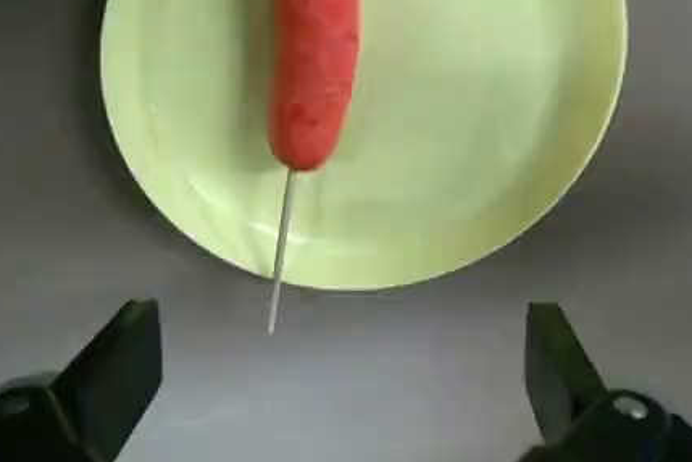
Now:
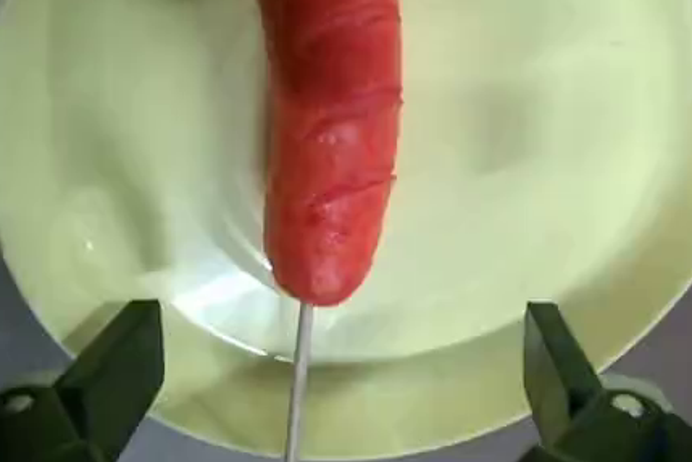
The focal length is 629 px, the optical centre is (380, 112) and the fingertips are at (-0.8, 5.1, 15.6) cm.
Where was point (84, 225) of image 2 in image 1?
[158, 110]
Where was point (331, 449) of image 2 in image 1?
[309, 278]
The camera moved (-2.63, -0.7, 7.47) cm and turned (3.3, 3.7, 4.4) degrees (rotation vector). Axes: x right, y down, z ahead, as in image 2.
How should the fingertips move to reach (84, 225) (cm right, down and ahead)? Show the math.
In image 1: (158, 110)
Lens distortion: small
Corrected for the turn = (158, 110) rotated by (-3.3, -3.7, -4.4) degrees = (113, 166)
Disparity in y = 166 - 225 = -59 px
Pixels from centre = 166 - 112 = 54 px
Depth = (focal length * move down - pixels from centre * move ahead) / disparity = (629 * (-0.7) - 54 * 7.47) / (-59) = (-440.3 - 403.38) / (-59) = -843.68 / (-59) = 14.3 cm
Right of the camera = (x - centre x) * depth / focal length = (84 - 380) * 14.3 / 629 = -6.7 cm
Down from the camera = (y - centre y) * depth / focal length = (225 - 112) * 14.3 / 629 = 2.6 cm
Offset = (right, down, depth) - fingertips = (-6.7, 2.6, 14.3) - (-0.8, 5.1, 15.6) = (-5.9, -2.5, -1.3) cm
Between the fingers? no
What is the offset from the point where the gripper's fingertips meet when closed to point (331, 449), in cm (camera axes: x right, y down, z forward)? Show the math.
In image 1: (309, 278)
Lens distortion: small
Corrected for the turn = (309, 278) rotated by (-3.3, -3.7, -4.4) degrees = (281, 326)
Disparity in y = 326 - 449 = -123 px
Pixels from centre = 326 - 112 = 214 px
Depth = (focal length * move down - pixels from centre * move ahead) / disparity = (629 * (-0.7) - 214 * 7.47) / (-123) = (-440.3 - 1598.58) / (-123) = -2038.88 / (-123) = 16.6 cm
Right of the camera = (x - centre x) * depth / focal length = (331 - 380) * 16.6 / 629 = -1.3 cm
Down from the camera = (y - centre y) * depth / focal length = (449 - 112) * 16.6 / 629 = 8.9 cm
Offset = (right, down, depth) - fingertips = (-1.3, 8.9, 16.6) - (-0.8, 5.1, 15.6) = (-0.5, 3.8, 1.0) cm
Between the fingers? no
